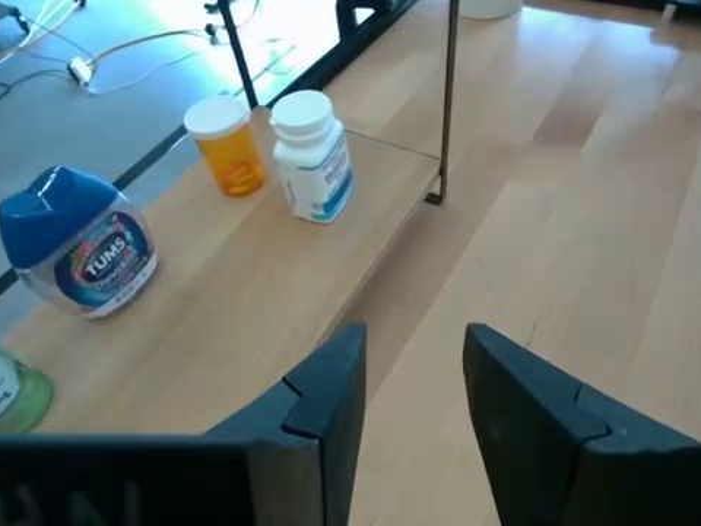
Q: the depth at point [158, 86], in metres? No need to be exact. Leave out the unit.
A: 2.16
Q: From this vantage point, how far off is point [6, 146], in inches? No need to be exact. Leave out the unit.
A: 78
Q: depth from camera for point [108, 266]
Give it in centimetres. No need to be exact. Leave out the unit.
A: 29
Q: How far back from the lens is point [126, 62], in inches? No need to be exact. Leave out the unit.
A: 93
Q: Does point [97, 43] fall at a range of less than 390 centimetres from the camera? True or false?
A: true
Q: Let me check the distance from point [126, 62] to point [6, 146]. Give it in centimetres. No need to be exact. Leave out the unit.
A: 70
